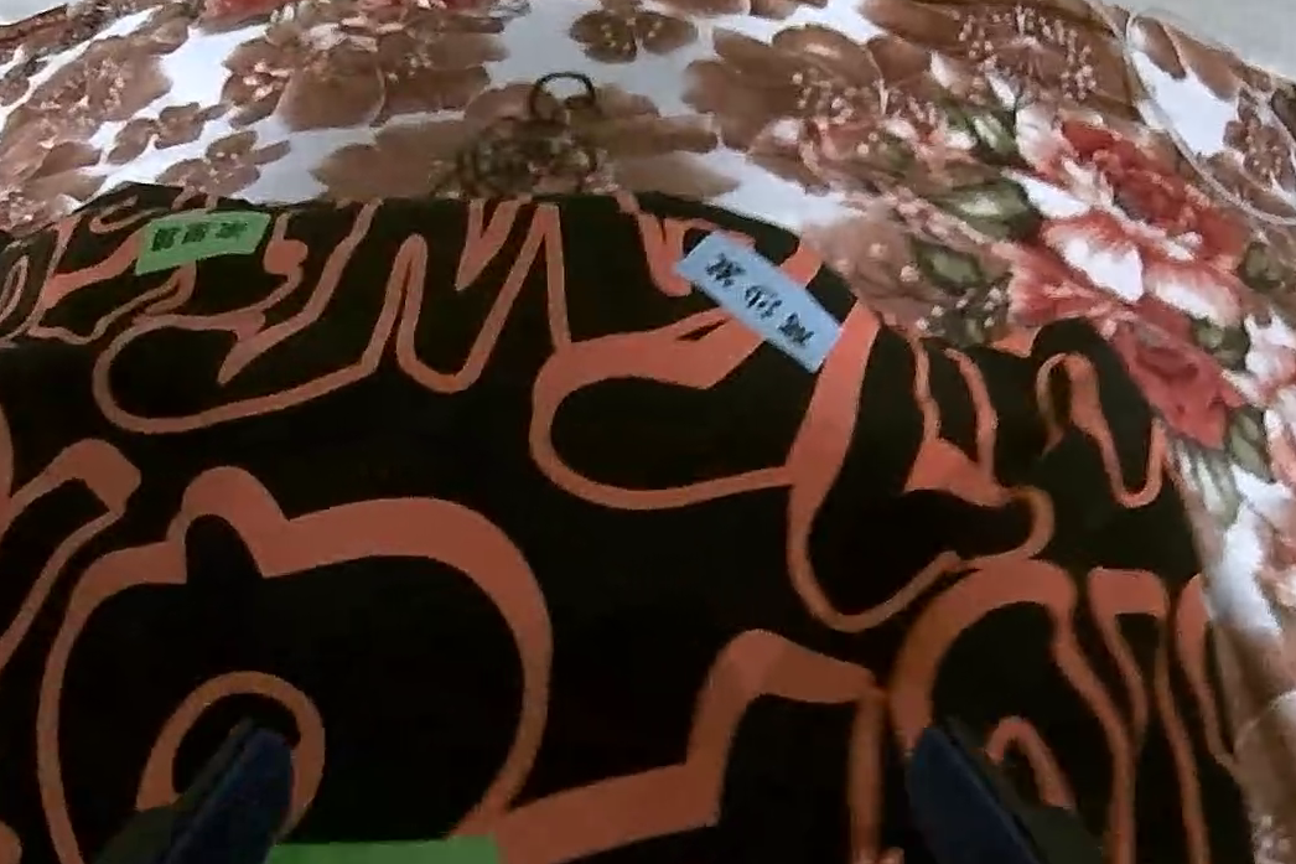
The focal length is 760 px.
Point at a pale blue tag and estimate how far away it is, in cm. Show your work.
Pixel: (763, 300)
Endpoints: (694, 245), (831, 349)
Size in pixels = sqrt((831 - 694)**2 + (349 - 245)**2) = 172 px
Physical size ~ 4.9 cm
Depth = focal length * physical size / size in pixels = 760 * 4.9 / 172 = 21.7 cm
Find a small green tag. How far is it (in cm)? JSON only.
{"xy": [202, 233], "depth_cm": 21.6}
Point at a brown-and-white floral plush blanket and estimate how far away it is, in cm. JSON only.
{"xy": [1042, 89], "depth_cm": 38.1}
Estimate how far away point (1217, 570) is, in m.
0.223
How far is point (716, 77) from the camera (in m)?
0.392
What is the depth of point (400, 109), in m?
0.402
